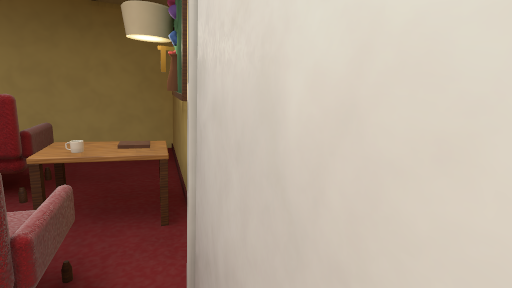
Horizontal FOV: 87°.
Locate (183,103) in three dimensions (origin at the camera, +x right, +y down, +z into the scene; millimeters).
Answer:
(-916, -512, 3444)

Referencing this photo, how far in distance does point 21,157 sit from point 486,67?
12.229 ft

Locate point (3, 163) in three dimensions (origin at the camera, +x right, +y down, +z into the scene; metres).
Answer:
(-2.540, 0.196, 2.741)

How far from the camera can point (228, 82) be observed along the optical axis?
79.9cm

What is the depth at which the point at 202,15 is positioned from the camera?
47.43 inches

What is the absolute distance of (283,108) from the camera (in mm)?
459

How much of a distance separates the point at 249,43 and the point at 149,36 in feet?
8.21

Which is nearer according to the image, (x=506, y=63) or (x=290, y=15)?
(x=506, y=63)

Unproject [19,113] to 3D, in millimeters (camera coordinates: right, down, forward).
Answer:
(-4145, -535, 4776)

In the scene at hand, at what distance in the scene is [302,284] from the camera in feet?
1.34

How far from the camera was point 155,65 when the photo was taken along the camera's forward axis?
17.577 feet

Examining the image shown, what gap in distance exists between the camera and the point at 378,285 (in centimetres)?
26.7

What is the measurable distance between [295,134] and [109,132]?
5708 millimetres

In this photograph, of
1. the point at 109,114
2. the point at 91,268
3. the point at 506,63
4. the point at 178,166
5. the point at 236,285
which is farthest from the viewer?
the point at 109,114

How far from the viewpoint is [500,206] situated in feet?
0.56

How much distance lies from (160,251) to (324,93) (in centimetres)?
221.6

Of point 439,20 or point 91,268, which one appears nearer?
point 439,20

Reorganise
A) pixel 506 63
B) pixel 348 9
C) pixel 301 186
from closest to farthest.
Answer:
pixel 506 63 → pixel 348 9 → pixel 301 186

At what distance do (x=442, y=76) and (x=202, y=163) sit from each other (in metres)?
1.15

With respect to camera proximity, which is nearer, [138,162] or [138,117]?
[138,162]

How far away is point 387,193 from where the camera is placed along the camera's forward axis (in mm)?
255

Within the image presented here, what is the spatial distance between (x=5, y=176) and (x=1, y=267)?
3.52 m

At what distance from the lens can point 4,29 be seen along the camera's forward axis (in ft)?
14.71
